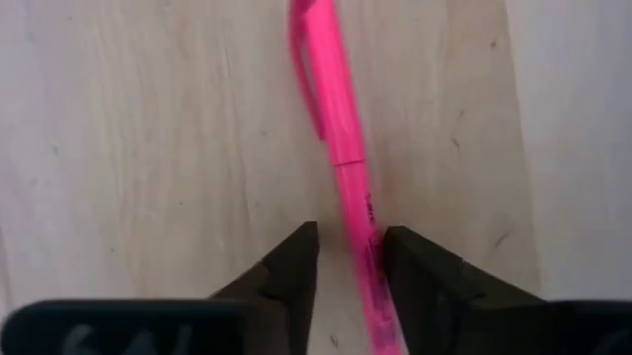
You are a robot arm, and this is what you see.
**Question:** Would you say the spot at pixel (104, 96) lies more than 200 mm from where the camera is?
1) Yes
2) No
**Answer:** 2) No

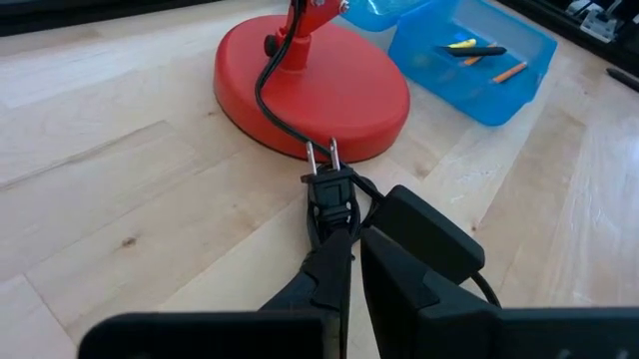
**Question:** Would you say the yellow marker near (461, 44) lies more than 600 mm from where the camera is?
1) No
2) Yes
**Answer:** 1) No

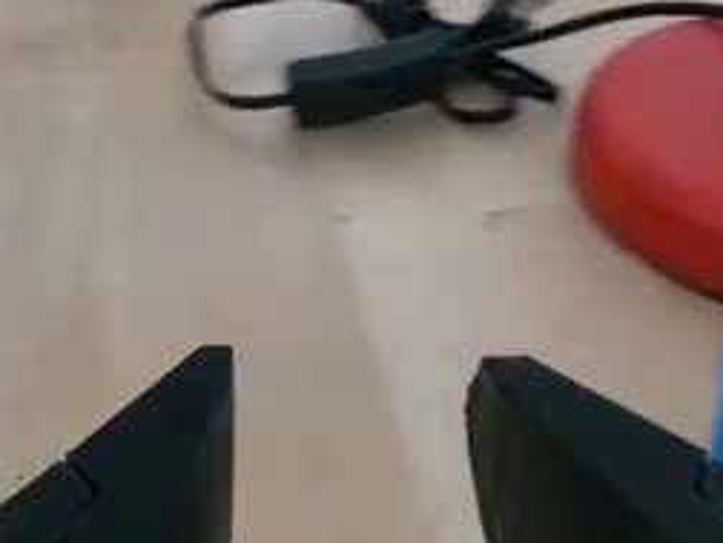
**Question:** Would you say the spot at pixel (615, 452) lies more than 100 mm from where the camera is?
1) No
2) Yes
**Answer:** 1) No

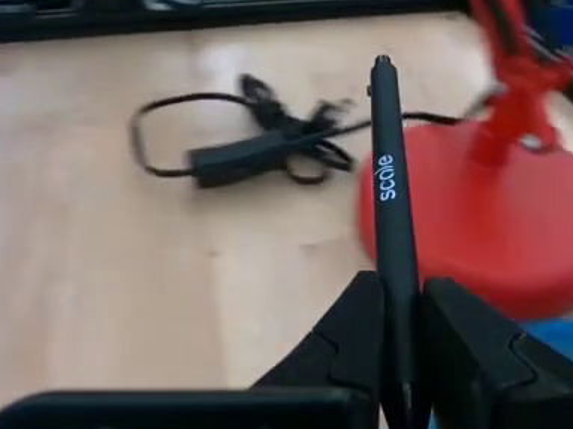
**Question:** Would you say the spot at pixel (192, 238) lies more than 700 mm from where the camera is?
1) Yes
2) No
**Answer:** 2) No

